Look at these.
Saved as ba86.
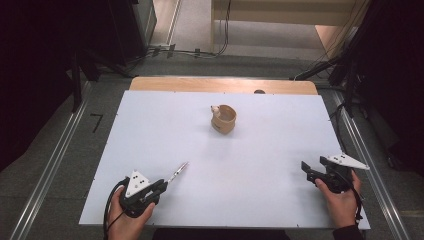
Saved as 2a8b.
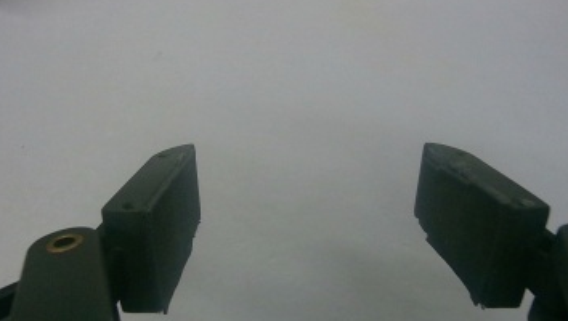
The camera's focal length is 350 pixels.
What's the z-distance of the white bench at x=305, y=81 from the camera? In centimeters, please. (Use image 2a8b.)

18.2 cm

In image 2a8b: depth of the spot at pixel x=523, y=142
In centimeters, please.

15.6 cm

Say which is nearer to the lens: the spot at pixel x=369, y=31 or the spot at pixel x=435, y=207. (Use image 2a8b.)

the spot at pixel x=435, y=207

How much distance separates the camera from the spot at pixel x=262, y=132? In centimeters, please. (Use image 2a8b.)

16.4 cm

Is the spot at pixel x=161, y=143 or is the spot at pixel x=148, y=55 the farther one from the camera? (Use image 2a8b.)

the spot at pixel x=148, y=55

